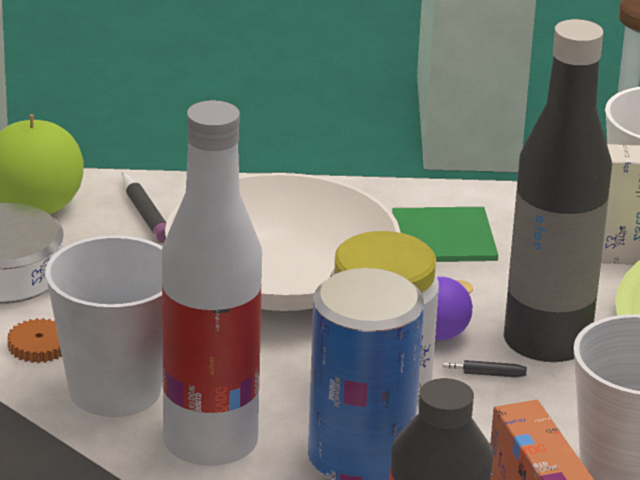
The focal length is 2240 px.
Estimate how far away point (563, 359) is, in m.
1.495
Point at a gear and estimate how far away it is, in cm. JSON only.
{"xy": [34, 341], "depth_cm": 148.2}
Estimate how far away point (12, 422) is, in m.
1.398
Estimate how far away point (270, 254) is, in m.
1.593
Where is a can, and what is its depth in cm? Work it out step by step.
Position in the image: (362, 371)
Endpoints: (311, 372), (418, 376)
Size in the image = sqrt((418 - 311)^2 + (376 - 372)^2) = 107 px
True size ≈ 6.4 cm
Depth = focal length * true size / size in the image = 2240 * 6.4 / 107 = 134.0 cm
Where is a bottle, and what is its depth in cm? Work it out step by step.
Position in the image: (211, 301)
Endpoints: (162, 283), (261, 283)
Size in the image = 261 - 162 = 99 px
True size ≈ 5.9 cm
Depth = focal length * true size / size in the image = 2240 * 5.9 / 99 = 133.5 cm
